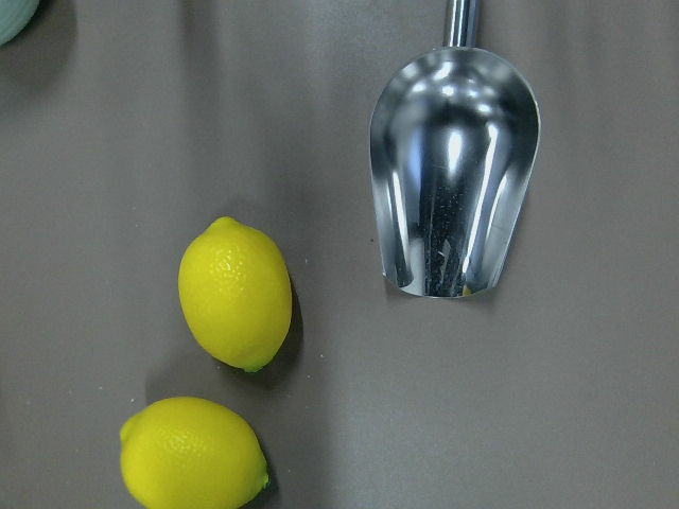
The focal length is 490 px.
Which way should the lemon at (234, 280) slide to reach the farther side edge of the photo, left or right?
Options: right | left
right
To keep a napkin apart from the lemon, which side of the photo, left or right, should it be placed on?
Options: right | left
right
